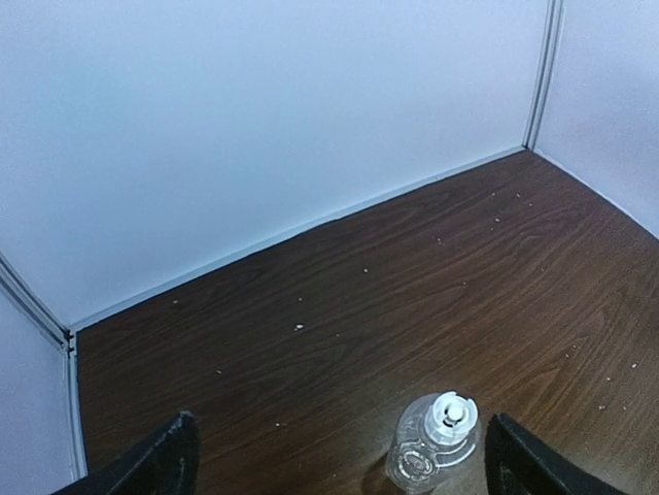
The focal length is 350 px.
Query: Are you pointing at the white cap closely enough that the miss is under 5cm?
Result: Nope
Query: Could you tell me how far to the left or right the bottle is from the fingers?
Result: About 6.3cm right.
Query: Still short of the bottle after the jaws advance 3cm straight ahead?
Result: Yep
